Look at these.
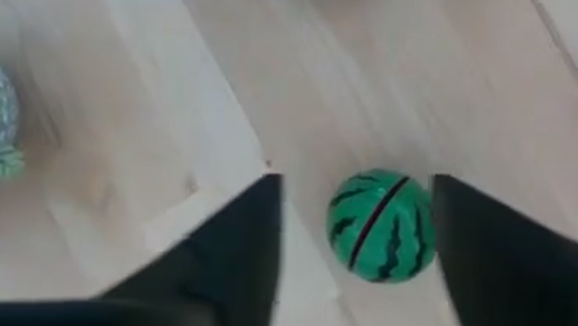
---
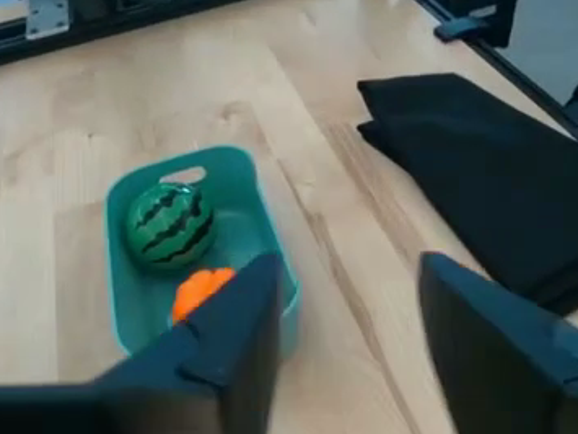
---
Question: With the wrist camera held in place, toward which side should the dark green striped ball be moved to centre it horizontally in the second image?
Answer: right

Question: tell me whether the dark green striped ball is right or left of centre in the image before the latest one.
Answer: right

